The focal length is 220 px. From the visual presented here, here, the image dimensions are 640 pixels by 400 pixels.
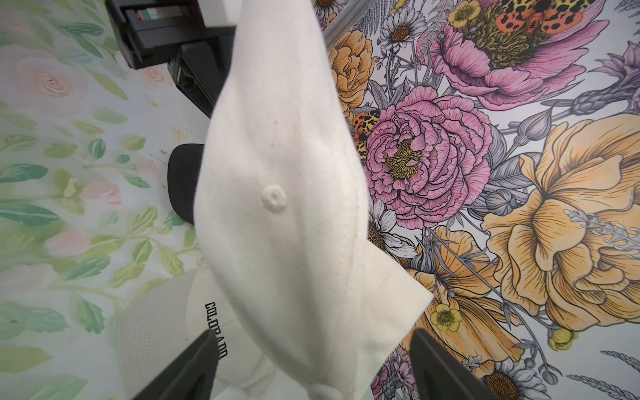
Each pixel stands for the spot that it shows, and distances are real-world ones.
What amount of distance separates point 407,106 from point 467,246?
1.198 ft

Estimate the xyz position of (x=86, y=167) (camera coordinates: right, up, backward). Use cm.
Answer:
(-33.1, 5.6, -32.5)

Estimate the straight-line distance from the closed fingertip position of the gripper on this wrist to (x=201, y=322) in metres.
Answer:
0.34

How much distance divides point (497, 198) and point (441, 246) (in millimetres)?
150

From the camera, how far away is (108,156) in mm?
350

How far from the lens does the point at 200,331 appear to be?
1.170ft

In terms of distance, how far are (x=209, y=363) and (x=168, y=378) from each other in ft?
0.08

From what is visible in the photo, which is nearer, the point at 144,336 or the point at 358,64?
the point at 144,336

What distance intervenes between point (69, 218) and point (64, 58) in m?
0.26

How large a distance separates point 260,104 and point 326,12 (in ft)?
2.58

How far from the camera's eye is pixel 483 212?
49.3 centimetres

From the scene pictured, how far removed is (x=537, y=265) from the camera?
437 mm

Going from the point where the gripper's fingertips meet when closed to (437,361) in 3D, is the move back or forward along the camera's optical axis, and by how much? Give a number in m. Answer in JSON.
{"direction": "back", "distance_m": 0.021}

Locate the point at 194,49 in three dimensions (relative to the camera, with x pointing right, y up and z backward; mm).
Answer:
(-86, 107, -161)

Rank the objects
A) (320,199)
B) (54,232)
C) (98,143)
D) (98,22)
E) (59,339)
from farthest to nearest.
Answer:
(98,22) > (98,143) > (54,232) > (59,339) > (320,199)

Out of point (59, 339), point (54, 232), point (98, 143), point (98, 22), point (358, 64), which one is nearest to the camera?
point (59, 339)

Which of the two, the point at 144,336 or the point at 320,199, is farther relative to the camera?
the point at 144,336

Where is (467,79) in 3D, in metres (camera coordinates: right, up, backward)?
(0.357, 0.283, -0.521)

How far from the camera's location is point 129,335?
294 millimetres

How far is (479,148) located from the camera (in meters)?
0.50

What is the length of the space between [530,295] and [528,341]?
0.08 m

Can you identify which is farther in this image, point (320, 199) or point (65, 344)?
point (65, 344)

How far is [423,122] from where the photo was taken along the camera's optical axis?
0.58 metres

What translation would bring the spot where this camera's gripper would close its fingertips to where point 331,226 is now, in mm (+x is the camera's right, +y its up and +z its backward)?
(6, 44, 8)

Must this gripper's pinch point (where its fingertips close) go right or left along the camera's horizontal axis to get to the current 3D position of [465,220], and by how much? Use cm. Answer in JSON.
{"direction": "right", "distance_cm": 34.8}

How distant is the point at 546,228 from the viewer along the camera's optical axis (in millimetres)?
430

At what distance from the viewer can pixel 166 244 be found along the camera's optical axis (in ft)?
1.20
